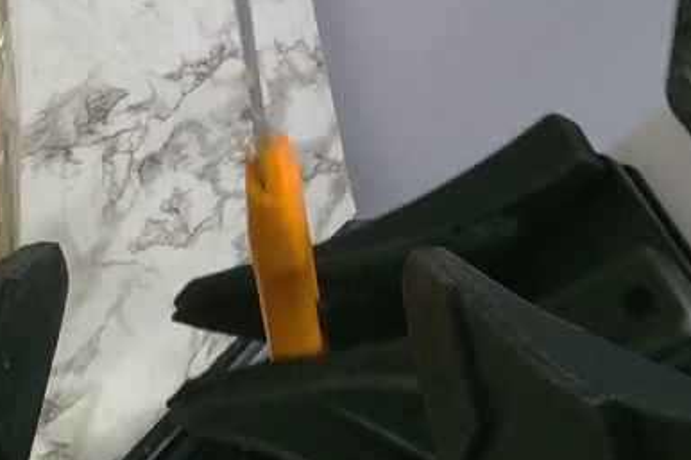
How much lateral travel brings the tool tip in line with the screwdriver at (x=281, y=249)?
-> Right by 1.0 centimeters
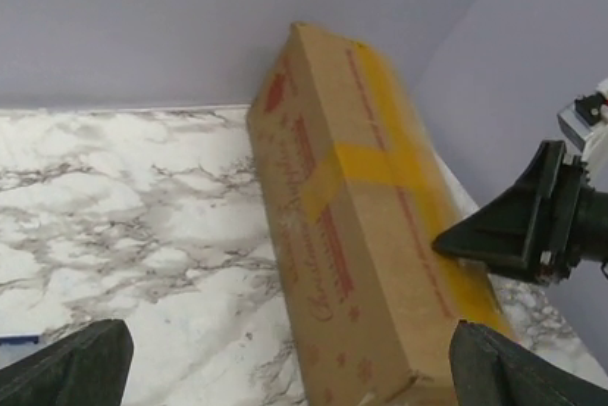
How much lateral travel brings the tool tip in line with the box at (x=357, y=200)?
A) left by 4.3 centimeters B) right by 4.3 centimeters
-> B) right by 4.3 centimeters
